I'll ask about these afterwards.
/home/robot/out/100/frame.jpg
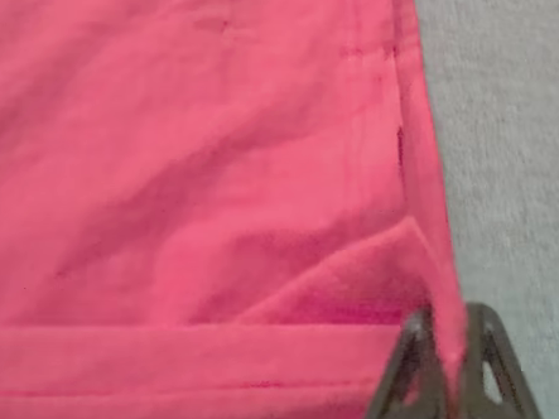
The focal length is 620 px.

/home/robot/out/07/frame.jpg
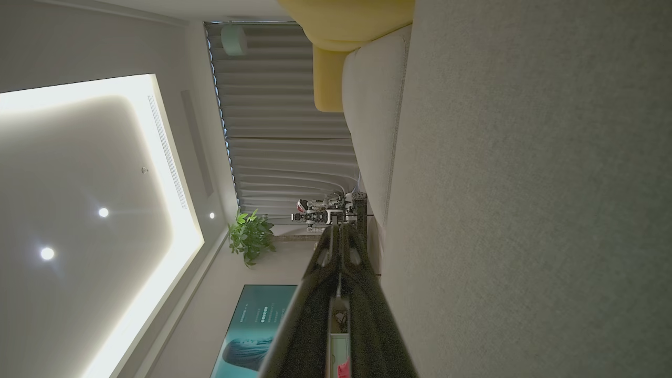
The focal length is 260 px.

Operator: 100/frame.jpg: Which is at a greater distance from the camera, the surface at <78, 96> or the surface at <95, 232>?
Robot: the surface at <78, 96>
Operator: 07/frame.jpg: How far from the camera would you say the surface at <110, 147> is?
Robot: 91.0 inches
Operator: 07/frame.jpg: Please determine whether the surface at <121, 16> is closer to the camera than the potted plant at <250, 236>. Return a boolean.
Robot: true
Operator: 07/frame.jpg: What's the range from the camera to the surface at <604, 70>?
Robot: 4.3 inches
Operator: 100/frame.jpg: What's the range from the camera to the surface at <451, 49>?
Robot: 8.9 inches
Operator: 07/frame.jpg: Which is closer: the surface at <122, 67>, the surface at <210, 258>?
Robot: the surface at <122, 67>
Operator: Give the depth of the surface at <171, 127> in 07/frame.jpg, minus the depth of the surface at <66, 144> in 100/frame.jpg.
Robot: 114.5 inches
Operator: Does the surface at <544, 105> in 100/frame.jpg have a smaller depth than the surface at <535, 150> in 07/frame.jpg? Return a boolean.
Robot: false
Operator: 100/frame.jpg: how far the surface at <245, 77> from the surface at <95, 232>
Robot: 2.7 inches
